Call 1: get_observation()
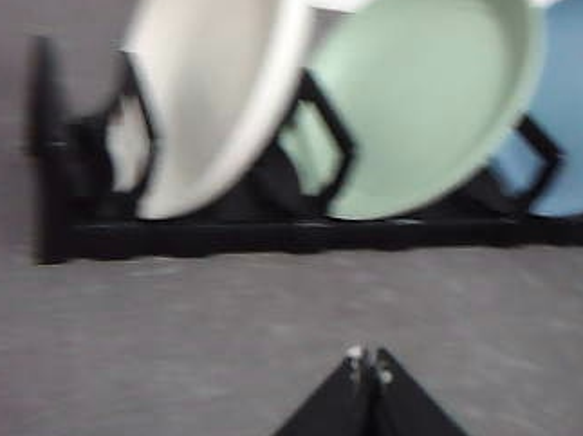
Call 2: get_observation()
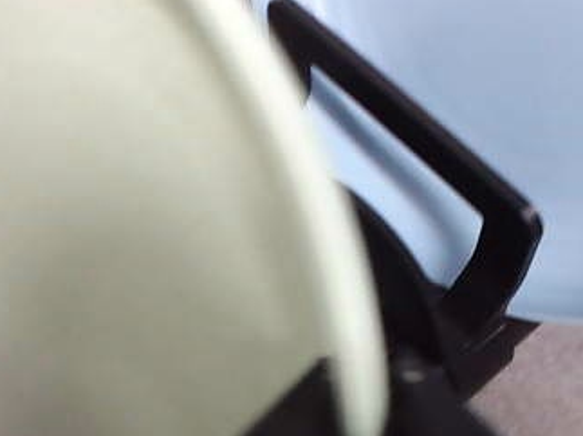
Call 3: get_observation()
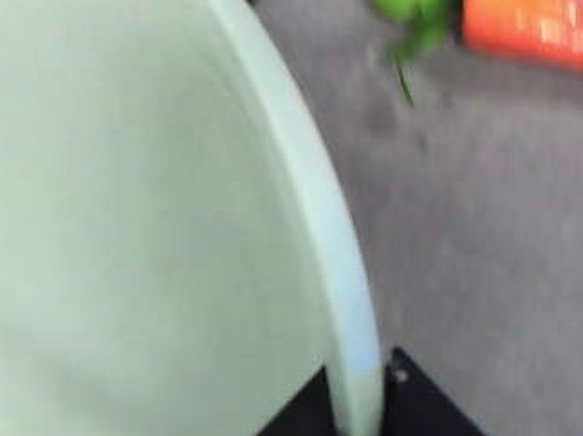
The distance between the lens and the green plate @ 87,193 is 0.186 meters.
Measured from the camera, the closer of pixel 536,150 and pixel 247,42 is pixel 247,42.
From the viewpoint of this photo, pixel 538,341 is 0.343 meters away.
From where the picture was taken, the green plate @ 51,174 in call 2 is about 0.176 meters away.
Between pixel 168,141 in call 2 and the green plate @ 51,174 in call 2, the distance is 0.036 meters.
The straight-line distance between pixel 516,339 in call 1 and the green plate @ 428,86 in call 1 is 0.182 meters.
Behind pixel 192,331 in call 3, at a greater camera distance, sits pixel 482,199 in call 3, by 0.196 meters.
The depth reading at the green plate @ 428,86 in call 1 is 0.554 meters.
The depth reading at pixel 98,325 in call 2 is 0.178 meters.
